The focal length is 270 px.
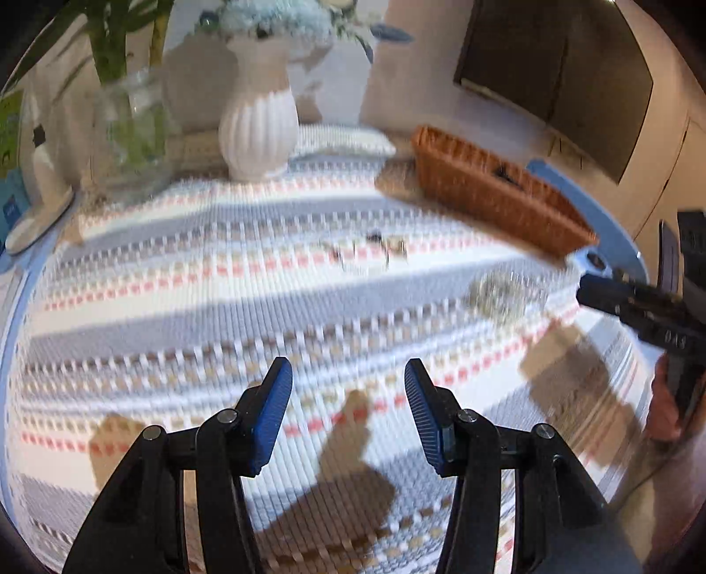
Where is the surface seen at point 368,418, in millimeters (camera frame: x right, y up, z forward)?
(10, -68, 137)

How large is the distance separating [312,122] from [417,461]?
446 millimetres

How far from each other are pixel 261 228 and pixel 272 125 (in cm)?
11.3

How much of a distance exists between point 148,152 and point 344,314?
0.292 m

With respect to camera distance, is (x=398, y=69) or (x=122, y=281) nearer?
(x=122, y=281)

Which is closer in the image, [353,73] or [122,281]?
[122,281]

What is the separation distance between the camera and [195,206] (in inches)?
9.25

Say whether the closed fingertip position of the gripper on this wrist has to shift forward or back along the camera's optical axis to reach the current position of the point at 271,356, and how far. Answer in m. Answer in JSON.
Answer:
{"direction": "forward", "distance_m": 0.021}

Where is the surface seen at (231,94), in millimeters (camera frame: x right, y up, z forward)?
(-121, 203, 202)

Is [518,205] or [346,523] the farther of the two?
[518,205]

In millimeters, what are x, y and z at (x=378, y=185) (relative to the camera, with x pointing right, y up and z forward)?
(35, 135, 320)

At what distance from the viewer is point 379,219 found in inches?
10.51

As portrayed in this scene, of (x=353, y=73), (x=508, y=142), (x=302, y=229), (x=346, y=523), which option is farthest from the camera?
(x=508, y=142)

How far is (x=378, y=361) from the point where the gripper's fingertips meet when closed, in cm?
3.7

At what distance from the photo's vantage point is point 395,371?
0.524 ft

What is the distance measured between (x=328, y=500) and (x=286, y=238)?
0.638ft

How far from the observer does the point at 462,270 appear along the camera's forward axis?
23.7 centimetres

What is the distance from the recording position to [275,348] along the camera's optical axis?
15.6 centimetres

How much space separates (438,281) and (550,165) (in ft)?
1.817

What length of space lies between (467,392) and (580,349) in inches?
6.54

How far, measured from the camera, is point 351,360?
0.160 m

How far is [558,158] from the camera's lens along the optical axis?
1.835 ft

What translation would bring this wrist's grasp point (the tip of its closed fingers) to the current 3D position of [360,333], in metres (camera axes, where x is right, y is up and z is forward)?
(0.007, 0.009, 0.043)

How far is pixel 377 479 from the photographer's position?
0.377ft

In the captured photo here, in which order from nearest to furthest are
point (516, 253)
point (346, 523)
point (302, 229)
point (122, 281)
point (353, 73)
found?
point (346, 523) → point (122, 281) → point (302, 229) → point (516, 253) → point (353, 73)

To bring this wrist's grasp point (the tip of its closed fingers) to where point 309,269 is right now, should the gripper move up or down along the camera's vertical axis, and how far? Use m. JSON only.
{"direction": "up", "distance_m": 0.053}

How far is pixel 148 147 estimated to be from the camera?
21.2 centimetres
